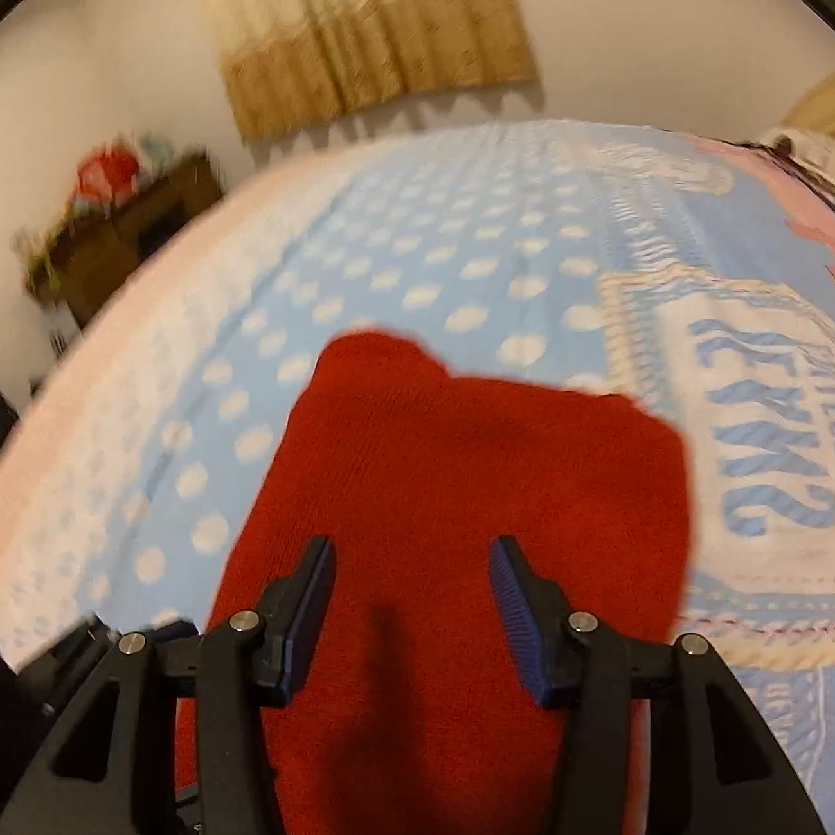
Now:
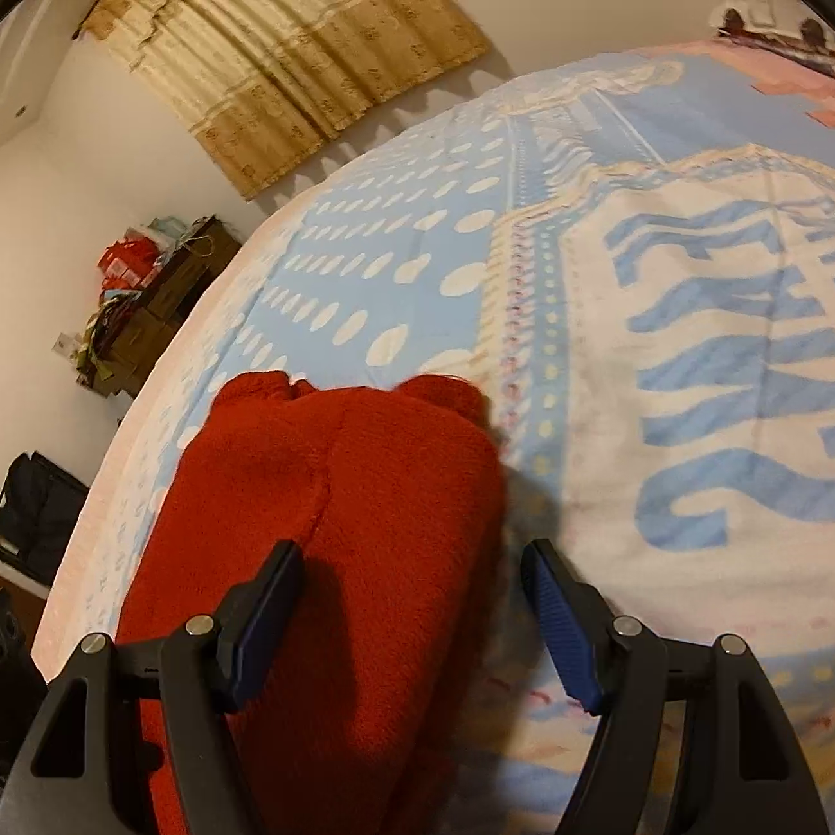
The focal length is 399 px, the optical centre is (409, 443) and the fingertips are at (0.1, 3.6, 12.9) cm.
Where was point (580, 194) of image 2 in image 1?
[666, 280]
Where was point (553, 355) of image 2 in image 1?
[665, 401]
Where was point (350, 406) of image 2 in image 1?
[566, 402]
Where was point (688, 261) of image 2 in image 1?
[745, 366]
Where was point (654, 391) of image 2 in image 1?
[723, 442]
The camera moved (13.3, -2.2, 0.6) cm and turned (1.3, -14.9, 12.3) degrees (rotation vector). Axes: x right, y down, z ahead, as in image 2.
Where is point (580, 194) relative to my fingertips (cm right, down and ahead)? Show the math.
Same point in image 1: (666, 280)
Lens distortion: too large to triangulate
Depth ≈ 19.6 cm
Right of the camera ≈ 10.7 cm
Down from the camera ≈ -15.6 cm
From the fingertips = (right, down, depth) - fingertips = (10.7, -15.6, 19.6) - (0.1, 3.6, 12.9) = (10.6, -19.2, 6.7) cm
Between the fingers? no
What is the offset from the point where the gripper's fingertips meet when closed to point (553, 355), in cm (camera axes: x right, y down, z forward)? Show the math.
Same point in image 1: (665, 401)
Lens distortion: too large to triangulate
Depth ≈ 14.9 cm
Right of the camera ≈ 5.7 cm
Down from the camera ≈ -3.5 cm
From the fingertips = (right, down, depth) - fingertips = (5.7, -3.5, 14.9) - (0.1, 3.6, 12.9) = (5.6, -7.1, 2.0) cm
Between the fingers? no
